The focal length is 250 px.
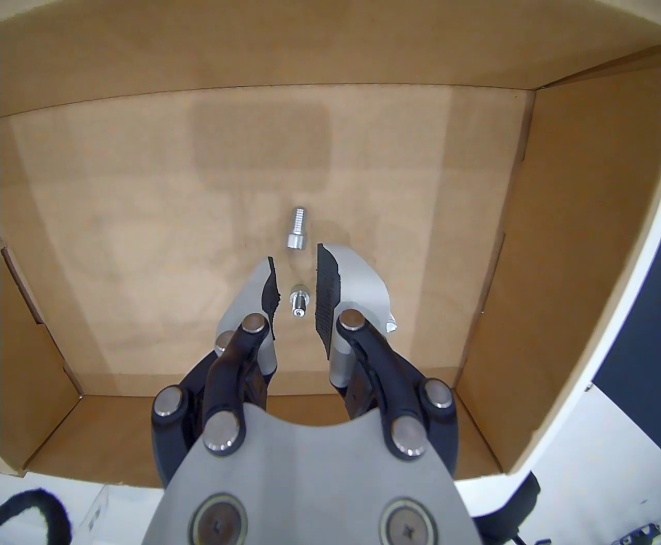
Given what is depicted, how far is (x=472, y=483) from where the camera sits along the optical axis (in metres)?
0.269

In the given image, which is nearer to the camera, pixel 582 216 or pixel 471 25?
pixel 471 25

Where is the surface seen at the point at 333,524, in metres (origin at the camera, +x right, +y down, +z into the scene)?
(0.003, 0.049, 0.043)

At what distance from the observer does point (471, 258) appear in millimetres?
146

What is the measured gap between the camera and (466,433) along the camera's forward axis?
15.8 centimetres

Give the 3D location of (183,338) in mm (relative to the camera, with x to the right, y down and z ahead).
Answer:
(-93, 52, 170)

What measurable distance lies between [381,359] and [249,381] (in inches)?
1.60

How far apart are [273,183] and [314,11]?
7.4 centimetres

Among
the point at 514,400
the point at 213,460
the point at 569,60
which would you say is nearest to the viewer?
the point at 213,460

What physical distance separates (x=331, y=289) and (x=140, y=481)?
165mm

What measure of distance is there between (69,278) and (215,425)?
16.6 cm

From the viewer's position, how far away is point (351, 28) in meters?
0.072

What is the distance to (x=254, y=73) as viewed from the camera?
9.9cm

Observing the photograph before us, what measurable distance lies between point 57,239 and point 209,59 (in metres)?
0.141

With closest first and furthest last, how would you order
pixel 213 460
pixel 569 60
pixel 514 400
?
1. pixel 213 460
2. pixel 569 60
3. pixel 514 400

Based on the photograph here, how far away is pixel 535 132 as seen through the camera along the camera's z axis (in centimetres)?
11.3

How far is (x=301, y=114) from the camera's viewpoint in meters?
0.117

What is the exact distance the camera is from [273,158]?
0.408 ft

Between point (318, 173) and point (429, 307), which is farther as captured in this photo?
point (429, 307)

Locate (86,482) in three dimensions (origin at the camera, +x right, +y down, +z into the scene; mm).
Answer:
(-140, 134, 135)

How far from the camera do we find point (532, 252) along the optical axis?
11.9 cm

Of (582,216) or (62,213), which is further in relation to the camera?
(62,213)

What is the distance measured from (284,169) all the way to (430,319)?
0.432ft
